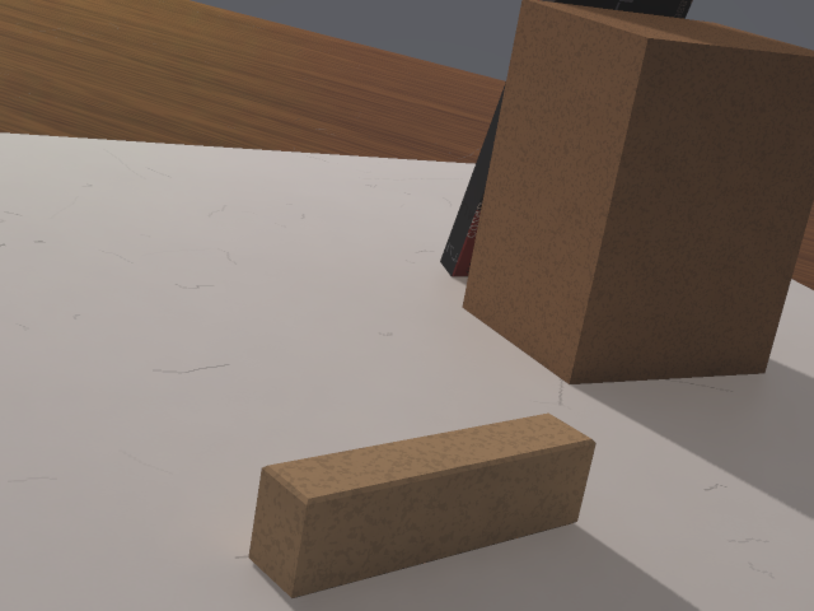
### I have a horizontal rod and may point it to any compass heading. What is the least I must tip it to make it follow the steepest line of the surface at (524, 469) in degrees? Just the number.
90

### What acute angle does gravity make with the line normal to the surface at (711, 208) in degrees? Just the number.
90

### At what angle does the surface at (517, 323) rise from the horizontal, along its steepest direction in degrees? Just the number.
90

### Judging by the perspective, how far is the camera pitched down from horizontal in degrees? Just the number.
19

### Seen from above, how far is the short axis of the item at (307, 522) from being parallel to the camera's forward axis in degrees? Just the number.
38

